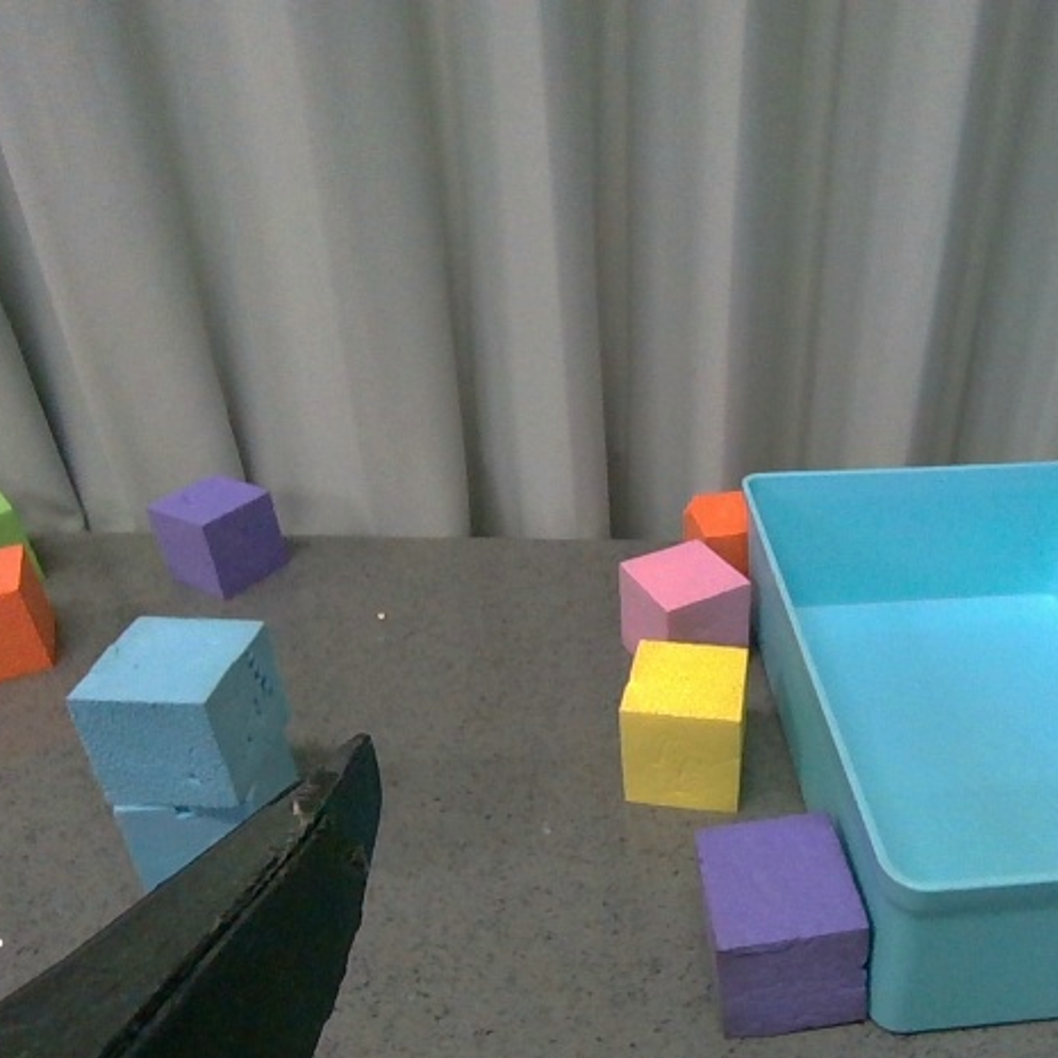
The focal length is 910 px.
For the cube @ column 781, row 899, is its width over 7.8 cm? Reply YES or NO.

NO

